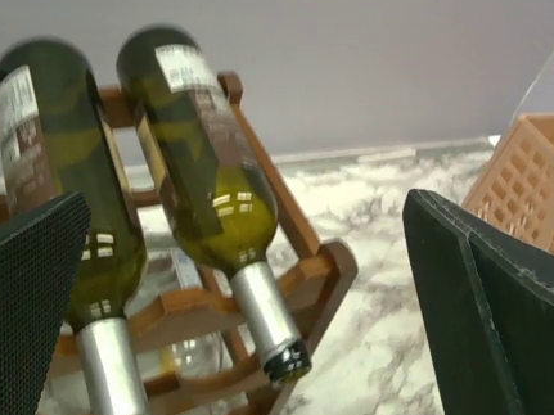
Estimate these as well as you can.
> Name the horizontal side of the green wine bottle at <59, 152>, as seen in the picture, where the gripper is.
right
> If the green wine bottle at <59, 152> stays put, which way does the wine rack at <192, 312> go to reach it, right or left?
left
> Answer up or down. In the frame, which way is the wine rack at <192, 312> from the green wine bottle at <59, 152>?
down
